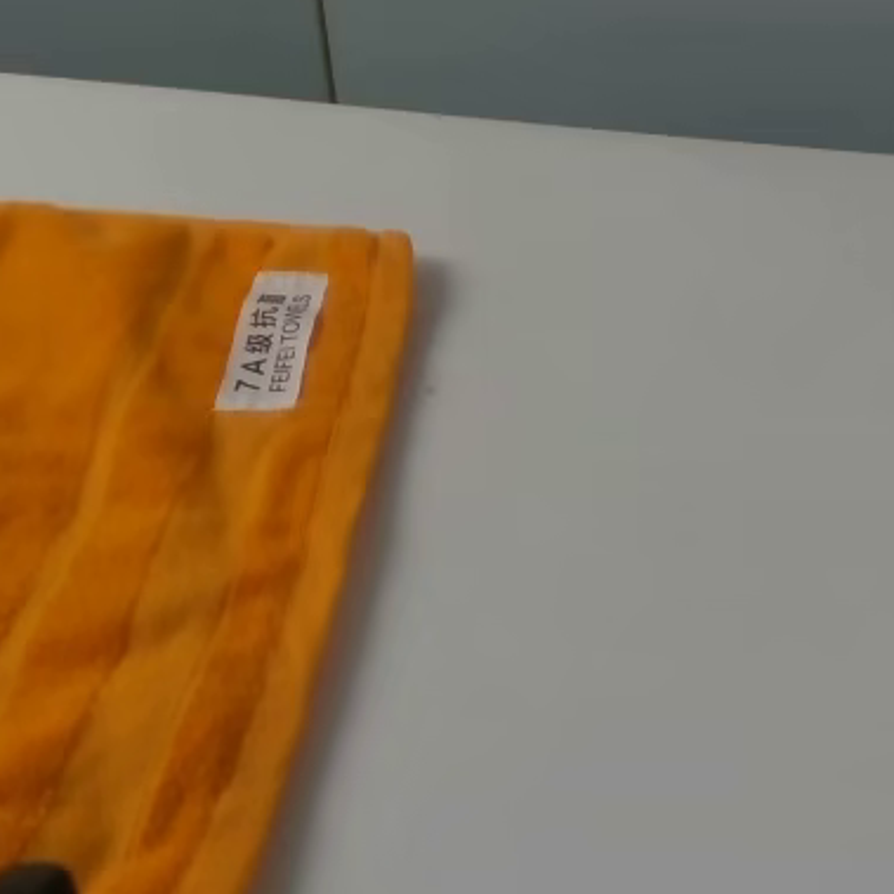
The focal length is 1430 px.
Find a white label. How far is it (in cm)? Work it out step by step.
Location: (265, 371)
Edge pixels: (236, 333), (307, 351)
Apparent size = √((307 − 236)² + (351 − 333)²) = 73 px
Actual size ≈ 2.8 cm
Distance = focal length × actual size / apparent size = 1430 × 2.8 / 73 = 54.8 cm
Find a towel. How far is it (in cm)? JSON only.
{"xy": [102, 470], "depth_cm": 48.8}
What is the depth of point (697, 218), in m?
0.598
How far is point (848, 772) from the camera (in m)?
0.427
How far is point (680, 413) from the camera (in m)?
0.523
